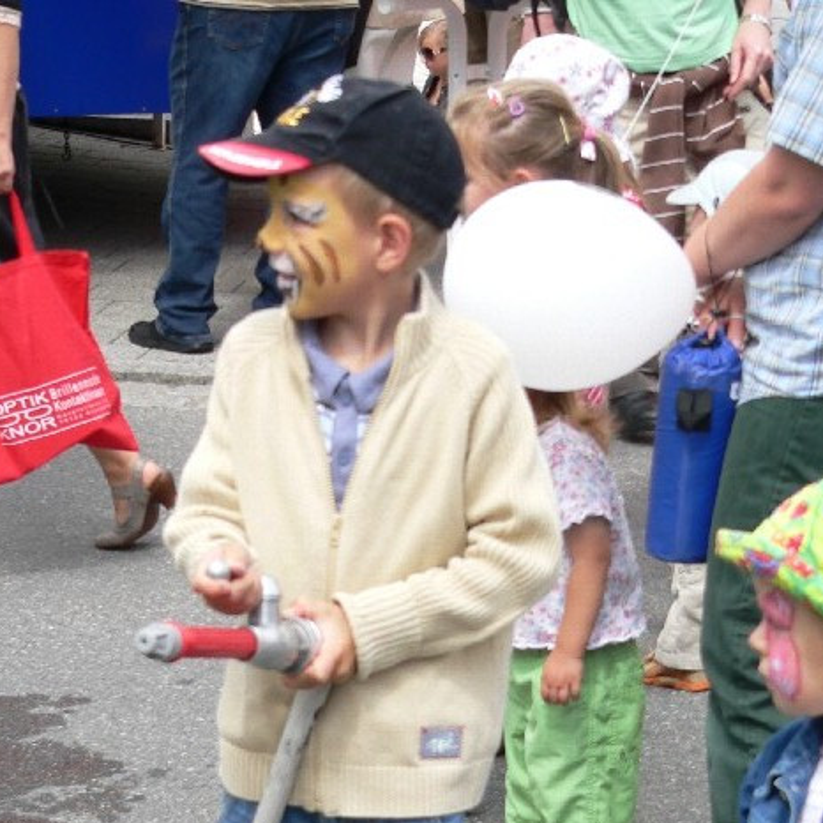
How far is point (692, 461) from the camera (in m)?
6.259
